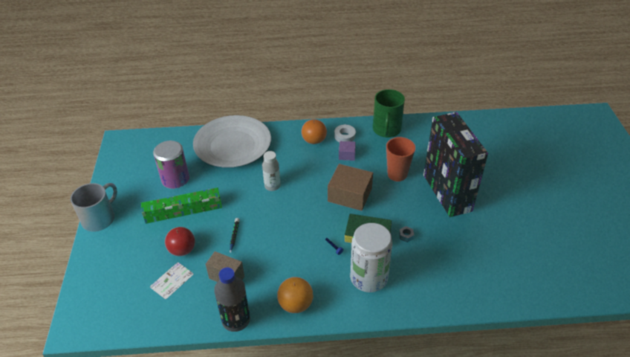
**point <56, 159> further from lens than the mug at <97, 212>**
yes

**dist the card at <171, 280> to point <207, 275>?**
0.3 feet

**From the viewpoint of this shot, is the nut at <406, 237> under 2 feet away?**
no

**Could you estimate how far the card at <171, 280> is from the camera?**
4.4 feet

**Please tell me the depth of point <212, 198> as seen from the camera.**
4.8 feet

